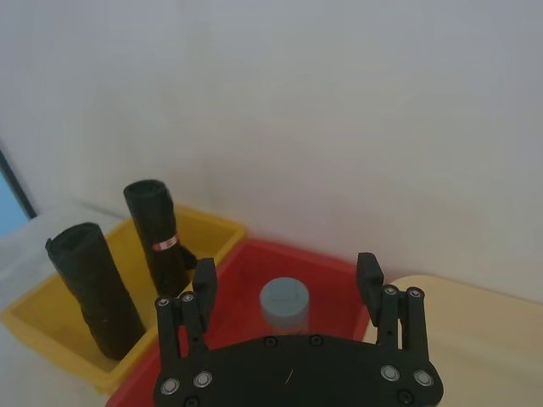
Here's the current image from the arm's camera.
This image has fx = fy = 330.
Which object lies further away from the lens, the spot at pixel (417, 154) or the spot at pixel (168, 351)? Reply in plain English.
That would be the spot at pixel (417, 154).
How far would I have to move to get from the spot at pixel (168, 351) to the spot at pixel (343, 210) in a straight line? No need to be exact. Reply in plain English.
Estimated: 11 inches.
In this picture, how far from the camera is the spot at pixel (389, 211)? No need to be exact. Reply in plain English.
It's 14 inches away.
Does the spot at pixel (89, 243) or the spot at pixel (240, 93) sit farther from the camera? Reply in plain English.
The spot at pixel (240, 93) is more distant.
What's the depth of the spot at pixel (343, 210) in this frame? No need to be exact. Reply in plain English.
The depth is 15 inches.
